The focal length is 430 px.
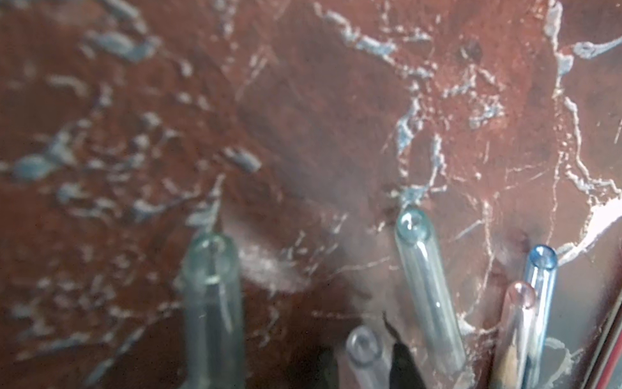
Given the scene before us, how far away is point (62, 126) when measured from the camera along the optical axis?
60 mm

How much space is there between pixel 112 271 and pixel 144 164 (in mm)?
16

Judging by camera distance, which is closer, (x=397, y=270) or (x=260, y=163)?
(x=260, y=163)

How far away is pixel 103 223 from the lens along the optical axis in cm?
6.8

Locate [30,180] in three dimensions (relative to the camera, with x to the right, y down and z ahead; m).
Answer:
(-0.036, -0.002, 0.061)

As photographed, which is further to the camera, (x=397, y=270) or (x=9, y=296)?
(x=397, y=270)

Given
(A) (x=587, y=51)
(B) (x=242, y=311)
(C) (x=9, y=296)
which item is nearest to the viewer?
(C) (x=9, y=296)

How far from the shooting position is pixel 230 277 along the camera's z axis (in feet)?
0.26

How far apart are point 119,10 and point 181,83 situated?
0.01m

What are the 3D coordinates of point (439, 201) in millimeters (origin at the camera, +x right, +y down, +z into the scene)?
(31, 1, 102)

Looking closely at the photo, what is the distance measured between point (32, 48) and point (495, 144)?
9.5 centimetres

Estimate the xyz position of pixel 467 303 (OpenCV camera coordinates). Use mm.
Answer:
(46, 29, 126)

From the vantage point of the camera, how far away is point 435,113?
9.0 cm

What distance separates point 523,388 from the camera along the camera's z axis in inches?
5.72

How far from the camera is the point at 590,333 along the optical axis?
0.18 metres

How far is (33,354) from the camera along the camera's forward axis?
71mm

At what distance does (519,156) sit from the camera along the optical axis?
0.11 meters

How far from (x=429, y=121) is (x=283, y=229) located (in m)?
0.04

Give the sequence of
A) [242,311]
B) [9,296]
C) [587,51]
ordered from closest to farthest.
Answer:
[9,296] < [242,311] < [587,51]

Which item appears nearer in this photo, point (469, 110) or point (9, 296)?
point (9, 296)

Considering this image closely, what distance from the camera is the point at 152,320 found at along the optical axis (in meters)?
0.08

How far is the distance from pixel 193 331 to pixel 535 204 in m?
0.10

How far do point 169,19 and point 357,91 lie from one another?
35 mm
